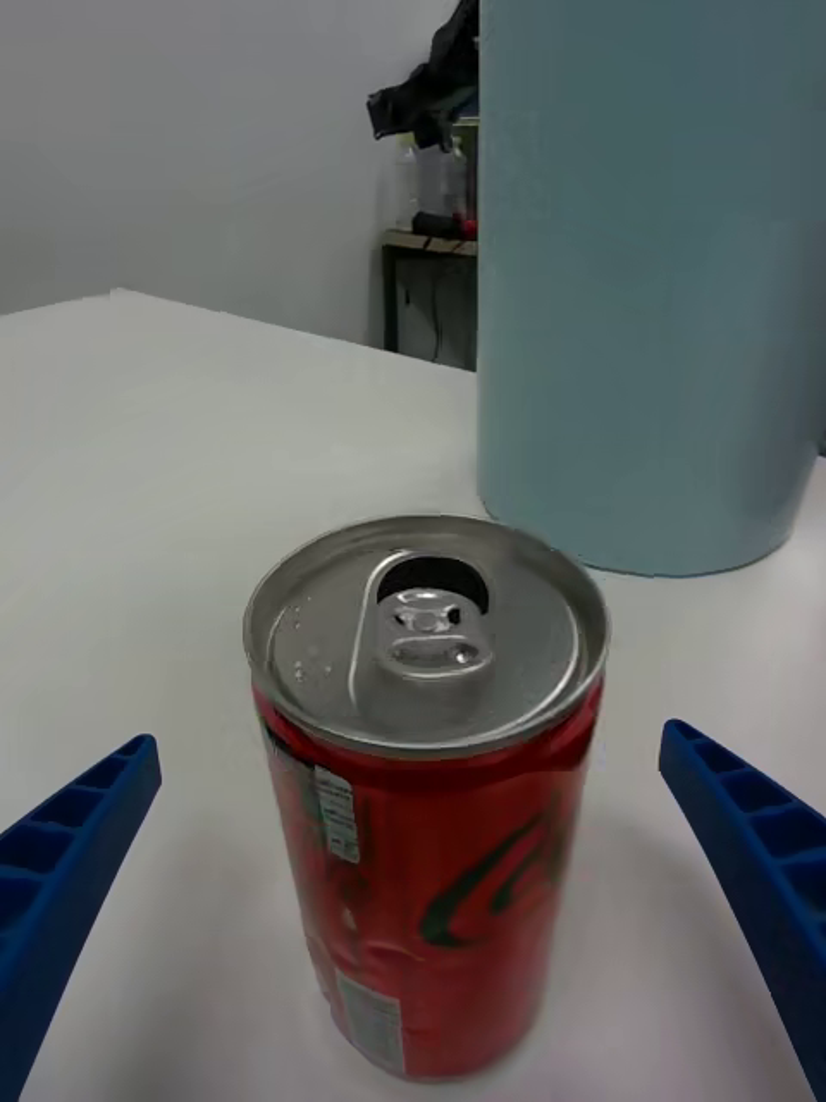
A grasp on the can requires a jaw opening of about 1.9 inches.
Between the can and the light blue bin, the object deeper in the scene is the light blue bin.
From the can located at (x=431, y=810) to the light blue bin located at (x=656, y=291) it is 7.5 inches.
